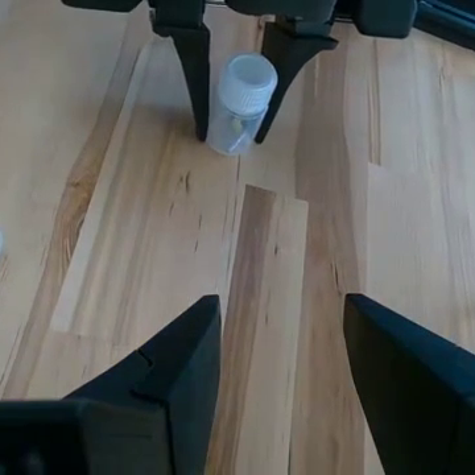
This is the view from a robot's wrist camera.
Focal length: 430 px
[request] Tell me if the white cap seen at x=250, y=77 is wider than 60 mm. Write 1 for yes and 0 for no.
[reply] 0
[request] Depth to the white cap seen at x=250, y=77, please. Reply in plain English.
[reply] From the lens, the white cap seen at x=250, y=77 is about 223 mm away.
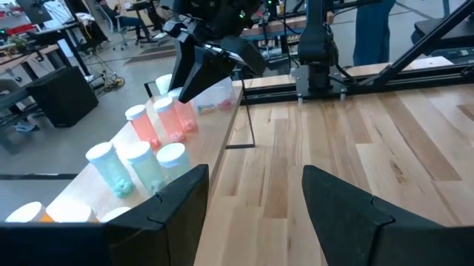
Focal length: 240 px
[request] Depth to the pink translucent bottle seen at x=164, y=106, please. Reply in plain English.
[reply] From the lens, the pink translucent bottle seen at x=164, y=106 is about 308 mm away.
